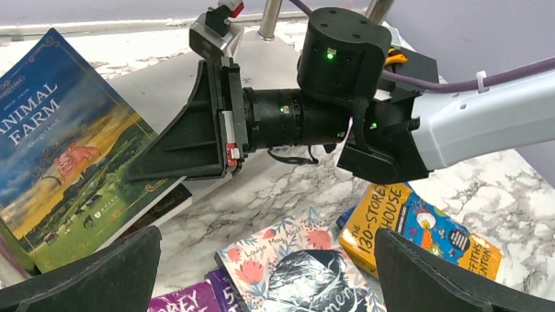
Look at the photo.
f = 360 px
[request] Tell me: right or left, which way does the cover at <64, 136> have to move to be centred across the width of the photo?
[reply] right
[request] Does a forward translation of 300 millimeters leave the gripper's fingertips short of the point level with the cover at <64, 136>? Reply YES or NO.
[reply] NO
